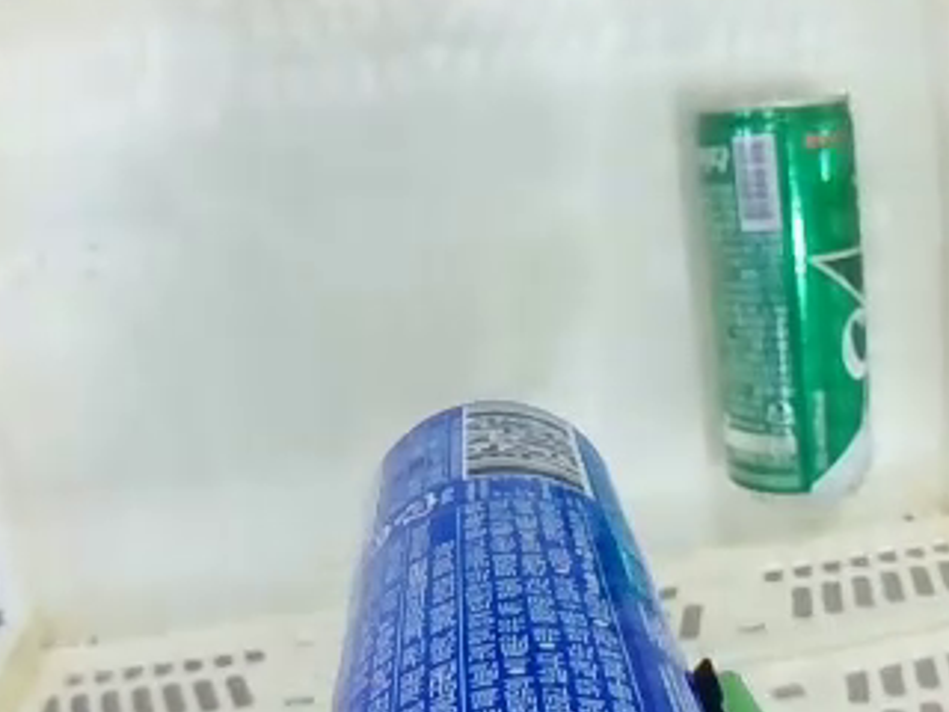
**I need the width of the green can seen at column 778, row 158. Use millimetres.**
49 millimetres

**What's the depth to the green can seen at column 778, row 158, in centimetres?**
31.2 centimetres

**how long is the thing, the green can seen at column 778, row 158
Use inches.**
4.9 inches

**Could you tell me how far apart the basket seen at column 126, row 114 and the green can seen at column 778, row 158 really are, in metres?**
0.214 metres

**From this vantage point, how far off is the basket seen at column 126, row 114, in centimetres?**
32.2 centimetres

